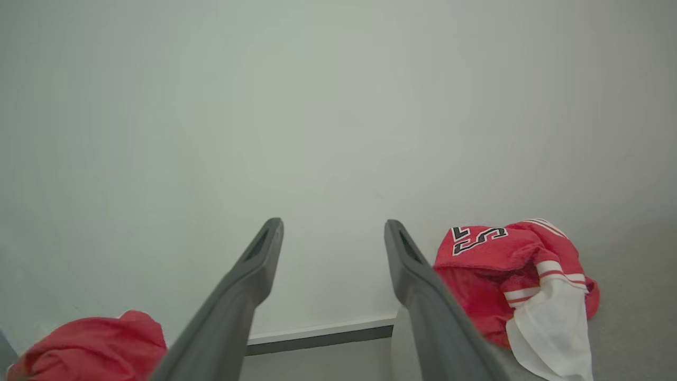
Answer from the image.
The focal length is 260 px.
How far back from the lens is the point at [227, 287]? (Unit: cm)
around 7.7 cm
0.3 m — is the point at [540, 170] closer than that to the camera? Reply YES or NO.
NO
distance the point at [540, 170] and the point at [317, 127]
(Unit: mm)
around 520 mm
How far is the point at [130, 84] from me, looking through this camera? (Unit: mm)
around 538 mm
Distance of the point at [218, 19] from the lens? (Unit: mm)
around 500 mm
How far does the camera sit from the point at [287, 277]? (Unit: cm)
around 68.1 cm
